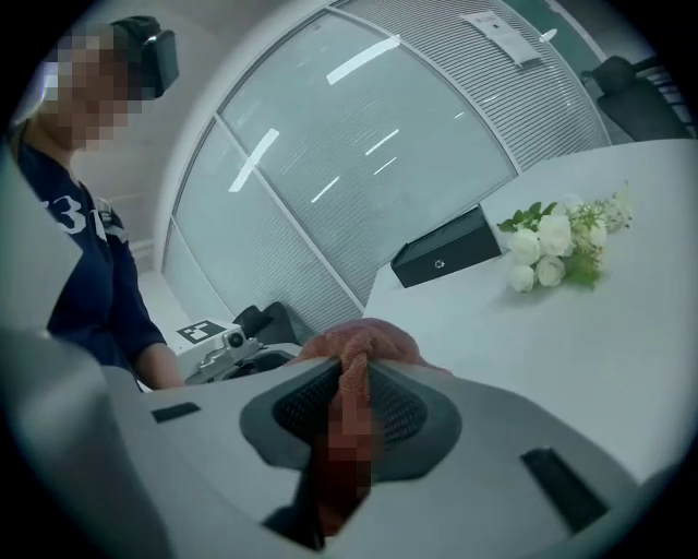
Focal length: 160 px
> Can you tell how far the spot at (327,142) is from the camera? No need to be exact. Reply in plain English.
It's about 69 cm away.
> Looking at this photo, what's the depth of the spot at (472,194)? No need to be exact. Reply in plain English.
That's 63 cm.
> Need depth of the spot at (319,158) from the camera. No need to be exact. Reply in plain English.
I'd estimate 73 cm.
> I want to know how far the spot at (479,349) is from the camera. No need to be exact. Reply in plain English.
I'd estimate 15 cm.
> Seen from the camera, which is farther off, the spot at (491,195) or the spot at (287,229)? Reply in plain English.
Looks like the spot at (287,229).
